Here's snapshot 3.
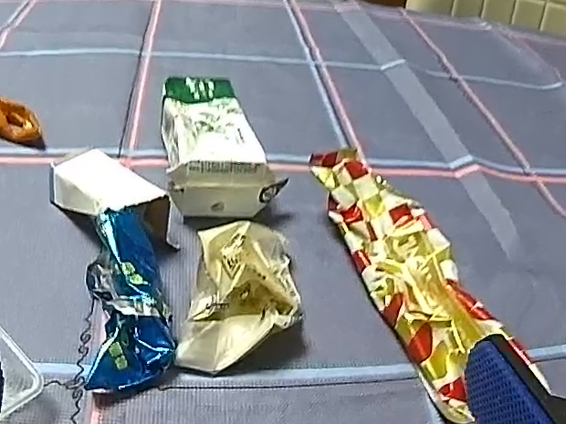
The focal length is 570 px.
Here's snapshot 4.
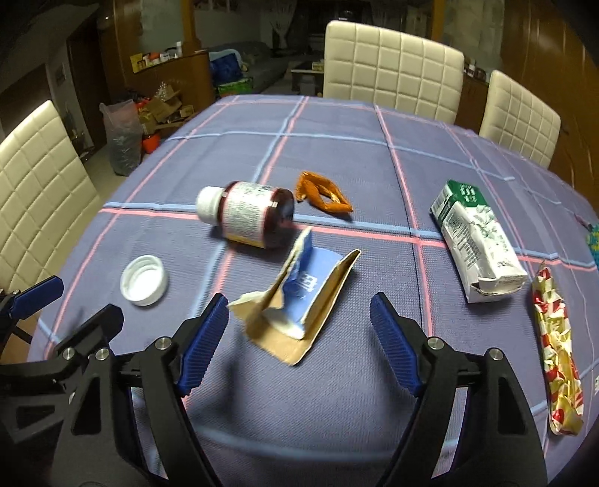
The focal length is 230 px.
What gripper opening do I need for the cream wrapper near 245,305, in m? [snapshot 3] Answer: Around 0.05 m.
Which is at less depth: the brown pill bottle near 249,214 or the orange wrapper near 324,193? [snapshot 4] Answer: The brown pill bottle.
